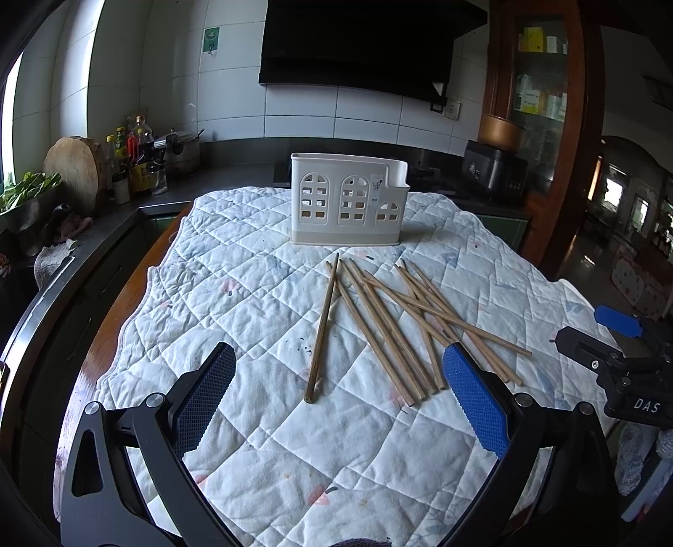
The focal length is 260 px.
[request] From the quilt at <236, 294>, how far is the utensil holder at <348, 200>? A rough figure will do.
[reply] 22 centimeters
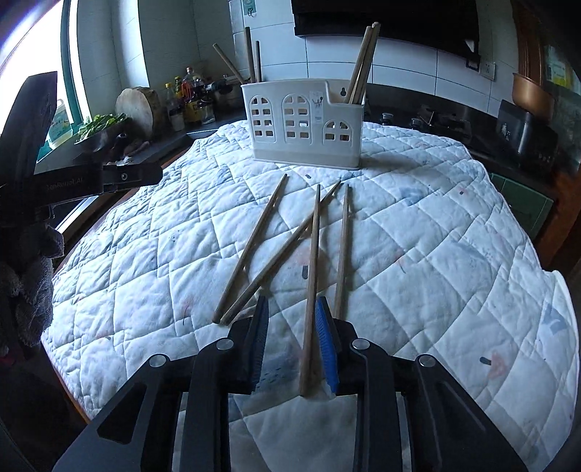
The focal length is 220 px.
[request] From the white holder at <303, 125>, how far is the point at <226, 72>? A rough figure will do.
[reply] 111 centimeters
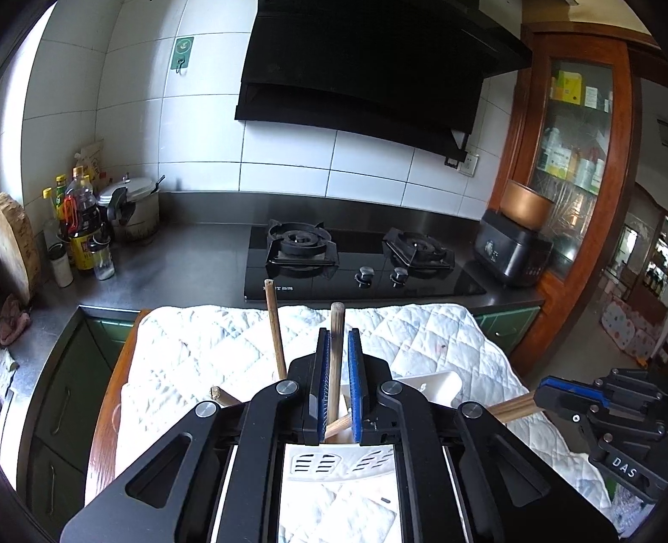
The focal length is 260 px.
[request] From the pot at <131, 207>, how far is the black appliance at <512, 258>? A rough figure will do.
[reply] 125 centimeters
